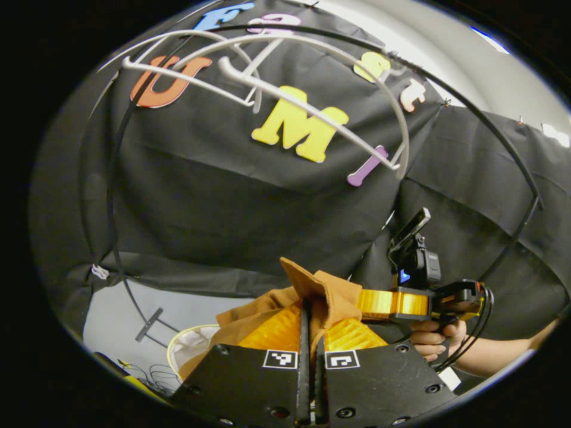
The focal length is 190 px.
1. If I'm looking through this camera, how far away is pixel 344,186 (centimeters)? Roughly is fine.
83 cm
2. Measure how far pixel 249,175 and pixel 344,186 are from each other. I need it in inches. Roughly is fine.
17 in
